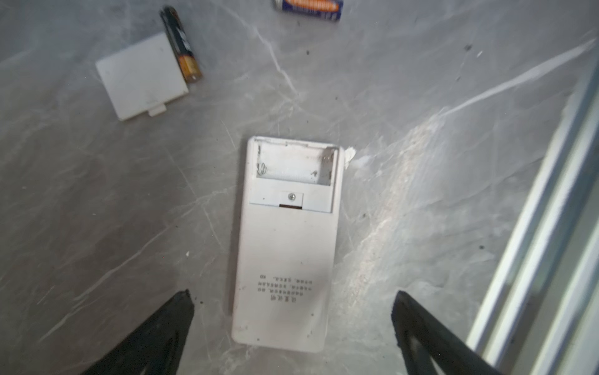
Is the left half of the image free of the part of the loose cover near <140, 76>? No.
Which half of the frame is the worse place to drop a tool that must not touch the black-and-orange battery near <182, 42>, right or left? Left.
